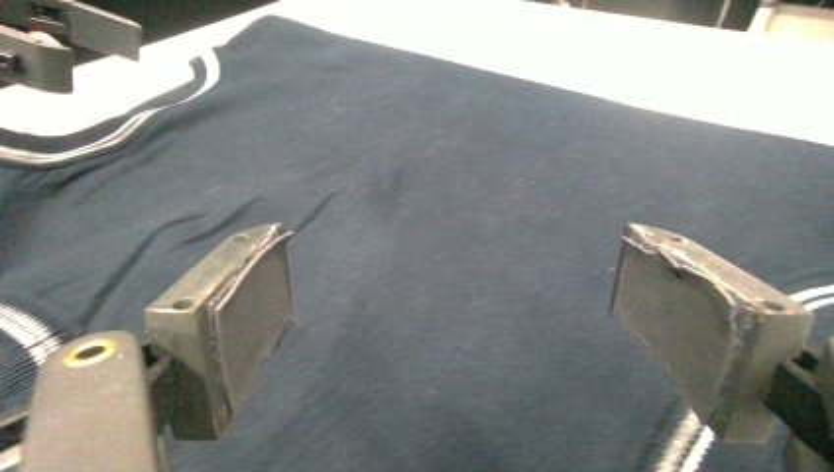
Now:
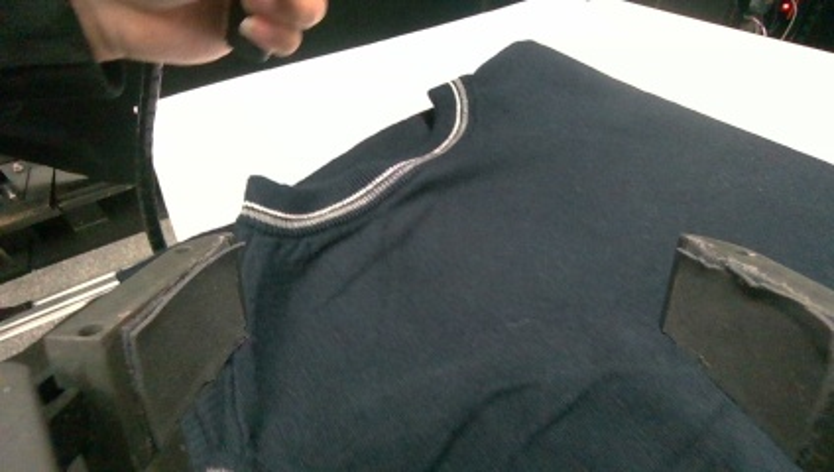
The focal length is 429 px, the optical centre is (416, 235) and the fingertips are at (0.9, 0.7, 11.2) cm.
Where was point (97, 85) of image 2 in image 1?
out of view
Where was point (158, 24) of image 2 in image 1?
out of view
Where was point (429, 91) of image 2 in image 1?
[189, 61]
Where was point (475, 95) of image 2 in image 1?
[224, 59]
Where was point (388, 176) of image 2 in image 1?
[134, 121]
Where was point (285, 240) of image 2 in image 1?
[32, 172]
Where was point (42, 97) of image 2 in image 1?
out of view
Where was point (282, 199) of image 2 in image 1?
[27, 144]
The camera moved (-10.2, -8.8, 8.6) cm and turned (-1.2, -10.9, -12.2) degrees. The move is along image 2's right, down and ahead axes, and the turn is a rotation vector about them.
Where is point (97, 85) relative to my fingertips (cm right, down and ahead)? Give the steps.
Match in image 1: out of view, so can't triangulate
Depth ≈ 20.4 cm
Right of the camera = (x - centre x) × depth / focal length = (97 - 416) × 20.4 / 429 = -15.2 cm
Down from the camera = (y - centre y) × depth / focal length = (85 - 235) × 20.4 / 429 = -7.1 cm
Offset = (right, down, depth) - fingertips = (-15.2, -7.1, 20.4) - (0.9, 0.7, 11.2) = (-16.1, -7.8, 9.2) cm
Is that point where the fingertips would close? no
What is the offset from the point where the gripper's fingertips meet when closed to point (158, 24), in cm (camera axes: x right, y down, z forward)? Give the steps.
Match in image 1: out of view, so can't triangulate
Depth ≈ 20.0 cm
Right of the camera ≈ -12.2 cm
Down from the camera ≈ -10.0 cm
Offset = (right, down, depth) - fingertips = (-12.2, -10.0, 20.0) - (0.9, 0.7, 11.2) = (-13.1, -10.7, 8.8) cm
Is that point where the fingertips would close? no
